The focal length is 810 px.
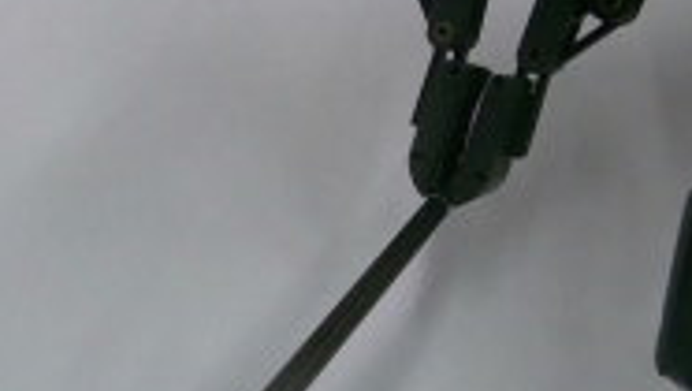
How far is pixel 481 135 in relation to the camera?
239 millimetres

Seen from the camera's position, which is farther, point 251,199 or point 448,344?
point 251,199

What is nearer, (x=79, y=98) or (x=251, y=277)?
(x=251, y=277)

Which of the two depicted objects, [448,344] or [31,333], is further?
[448,344]

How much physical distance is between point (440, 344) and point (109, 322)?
10.0cm

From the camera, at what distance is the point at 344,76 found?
371mm

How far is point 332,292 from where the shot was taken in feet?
0.87

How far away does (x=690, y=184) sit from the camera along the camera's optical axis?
0.34m

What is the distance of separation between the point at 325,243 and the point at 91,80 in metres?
0.14

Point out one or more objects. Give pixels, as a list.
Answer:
- thin dark metal rod [336,325]

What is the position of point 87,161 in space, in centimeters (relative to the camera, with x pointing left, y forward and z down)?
(9.8, 29.5, -1.3)

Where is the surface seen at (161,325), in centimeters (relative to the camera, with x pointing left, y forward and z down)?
(5.6, 24.1, 4.0)

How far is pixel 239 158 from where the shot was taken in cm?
31.2

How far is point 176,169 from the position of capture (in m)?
0.30

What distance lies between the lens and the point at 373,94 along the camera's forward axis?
0.36 m

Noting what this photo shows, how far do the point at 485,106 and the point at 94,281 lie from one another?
0.13 meters

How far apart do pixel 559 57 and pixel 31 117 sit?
0.656 feet

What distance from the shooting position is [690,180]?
34.4 centimetres
